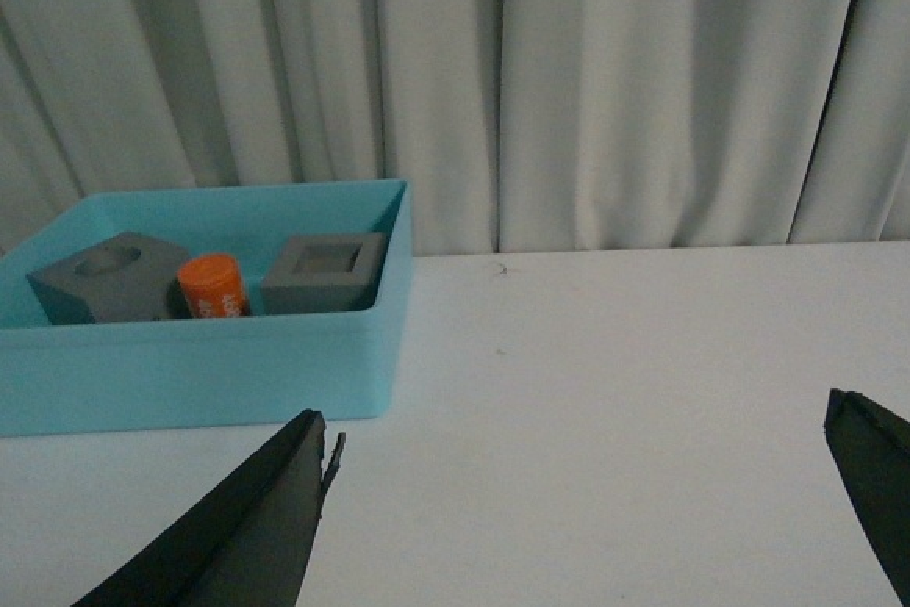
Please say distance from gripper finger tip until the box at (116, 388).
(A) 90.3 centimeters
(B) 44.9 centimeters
(B)
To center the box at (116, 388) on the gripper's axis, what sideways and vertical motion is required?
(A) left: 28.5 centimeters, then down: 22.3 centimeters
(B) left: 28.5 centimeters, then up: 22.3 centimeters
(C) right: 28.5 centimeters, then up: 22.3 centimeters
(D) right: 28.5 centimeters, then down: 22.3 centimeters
(A)
